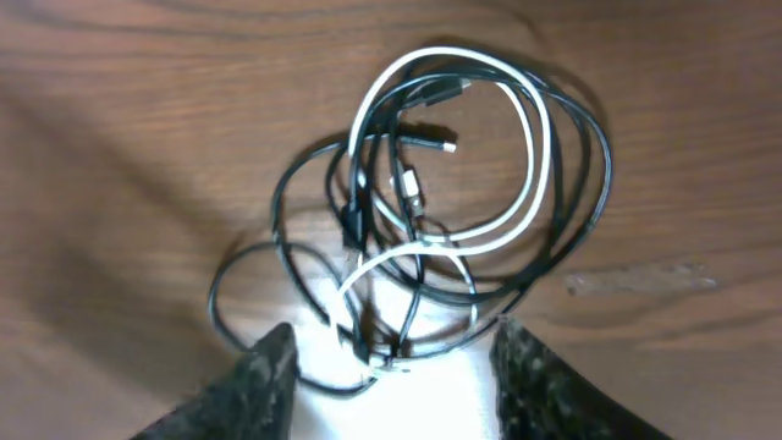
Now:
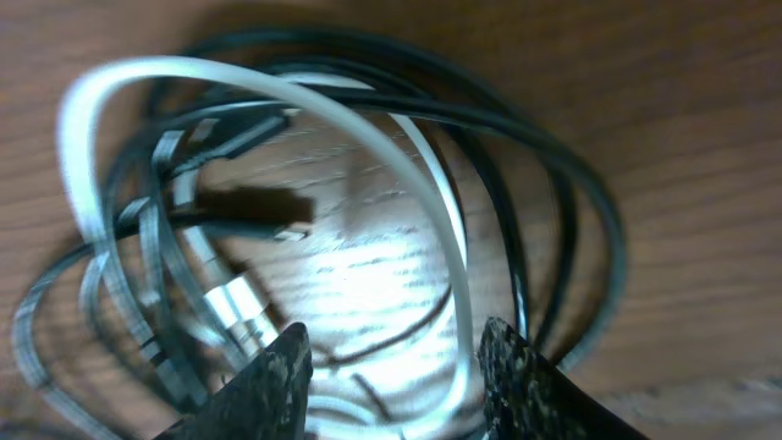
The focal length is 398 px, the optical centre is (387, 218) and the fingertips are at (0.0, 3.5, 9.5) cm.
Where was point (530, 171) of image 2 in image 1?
[570, 130]
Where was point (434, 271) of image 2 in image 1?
[513, 181]
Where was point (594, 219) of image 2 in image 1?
[600, 160]
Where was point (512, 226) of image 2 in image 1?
[559, 159]
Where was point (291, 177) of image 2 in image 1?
[449, 121]
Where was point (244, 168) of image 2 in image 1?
[427, 113]
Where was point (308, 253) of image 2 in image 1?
[448, 164]
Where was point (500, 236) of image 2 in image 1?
[552, 164]
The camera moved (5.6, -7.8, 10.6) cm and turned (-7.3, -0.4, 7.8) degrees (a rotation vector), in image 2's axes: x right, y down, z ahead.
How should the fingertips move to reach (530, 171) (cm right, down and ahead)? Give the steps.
Same point in image 1: (570, 130)
Lens distortion: small
With the camera's turn undone = (570, 130) rotated by (7.3, 0.4, -7.8) degrees = (563, 49)
Shift in y = 49 - 171 = -122 px
Pixels from centre = 49 - 218 = -169 px
Depth = (focal length * move down - pixels from centre * move ahead) / shift = (398 * (-7.8) - (-169) * 10.6) / (-122) = (-3104.4 - (-1791.4)) / (-122) = -1313 / (-122) = 10.8 cm
Right of the camera = (x - centre x) * depth / focal length = (530 - 387) * 10.8 / 398 = 3.9 cm
Down from the camera = (y - centre y) * depth / focal length = (171 - 218) * 10.8 / 398 = -1.3 cm
Offset = (right, down, depth) - fingertips = (3.9, -1.3, 10.8) - (0.0, 3.5, 9.5) = (3.9, -4.8, 1.3) cm
If I closed now, would that point be between the fingertips? no
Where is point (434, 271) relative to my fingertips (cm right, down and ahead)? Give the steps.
Same point in image 1: (513, 181)
Lens distortion: small
With the camera's turn undone = (513, 181) rotated by (7.3, 0.4, -7.8) degrees = (509, 111)
Shift in y = 111 - 271 = -160 px
Pixels from centre = 111 - 218 = -107 px
Depth = (focal length * move down - pixels from centre * move ahead) / shift = (398 * (-7.8) - (-107) * 10.6) / (-160) = (-3104.4 - (-1134.2)) / (-160) = -1970.2 / (-160) = 12.3 cm
Right of the camera = (x - centre x) * depth / focal length = (434 - 387) * 12.3 / 398 = 1.5 cm
Down from the camera = (y - centre y) * depth / focal length = (271 - 218) * 12.3 / 398 = 1.6 cm
Offset = (right, down, depth) - fingertips = (1.5, 1.6, 12.3) - (0.0, 3.5, 9.5) = (1.5, -1.9, 2.8) cm
If I closed now, would that point be between the fingertips? no
